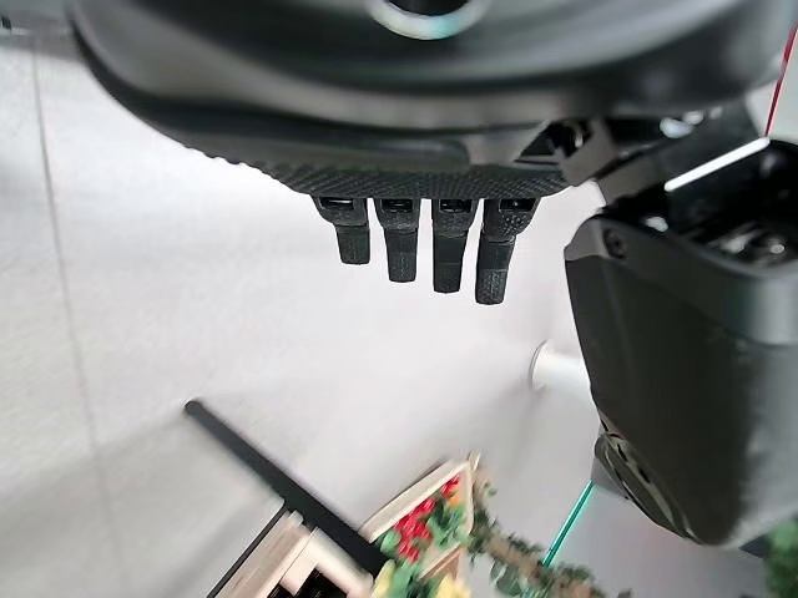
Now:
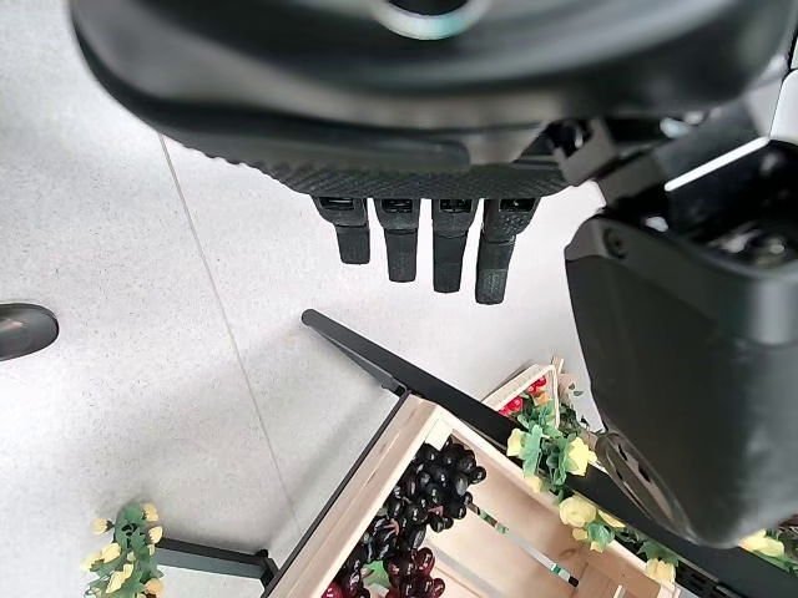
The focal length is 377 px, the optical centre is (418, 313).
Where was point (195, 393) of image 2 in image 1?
[31, 493]
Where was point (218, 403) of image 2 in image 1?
[60, 506]
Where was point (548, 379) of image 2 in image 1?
[461, 478]
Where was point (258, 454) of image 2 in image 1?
[102, 570]
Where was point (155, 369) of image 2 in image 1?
out of view
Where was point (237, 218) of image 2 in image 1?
[125, 299]
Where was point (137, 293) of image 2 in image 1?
out of view
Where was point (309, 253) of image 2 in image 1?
[206, 339]
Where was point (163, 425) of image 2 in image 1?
out of view
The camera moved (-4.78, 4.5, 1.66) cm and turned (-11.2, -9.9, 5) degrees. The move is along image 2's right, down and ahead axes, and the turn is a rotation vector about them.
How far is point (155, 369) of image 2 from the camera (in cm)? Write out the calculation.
Match in image 1: out of view, so can't triangulate
Depth ~ 54.4 cm
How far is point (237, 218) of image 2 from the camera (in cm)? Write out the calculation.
Match in image 1: (125, 299)
Lens distortion: small
With the camera's turn undone = (125, 299) rotated by (11.2, 9.9, -5) degrees = (211, 250)
Shift in y = 250 - 218 = 32 px
Pixels from centre = 250 - 313 = -63 px
Depth = (focal length * move down - pixels from centre * move ahead) / shift = (377 * 4.5 - (-63) * 1.66) / 32 = (1696.5 - (-104.58)) / 32 = 1801.08 / 32 = 56.3 cm
